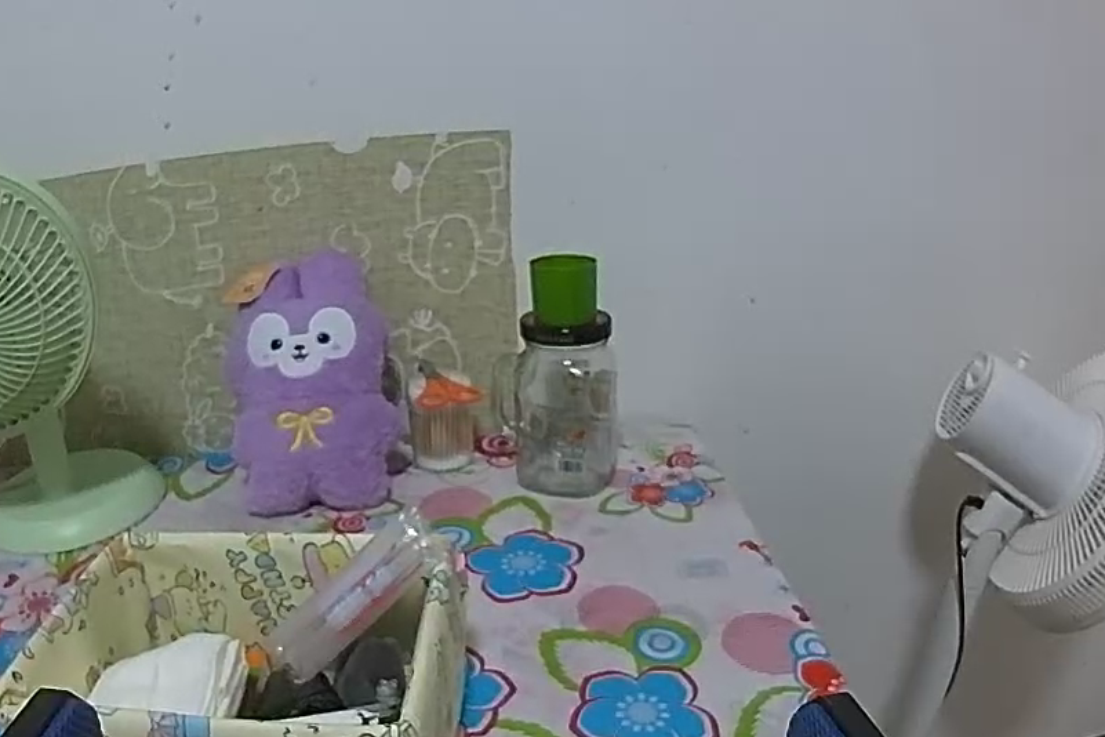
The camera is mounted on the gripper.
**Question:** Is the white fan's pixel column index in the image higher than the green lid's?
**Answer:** yes

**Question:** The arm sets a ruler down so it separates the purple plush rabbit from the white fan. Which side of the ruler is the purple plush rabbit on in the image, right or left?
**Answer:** left

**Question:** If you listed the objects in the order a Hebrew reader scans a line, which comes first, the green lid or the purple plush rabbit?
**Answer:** the green lid

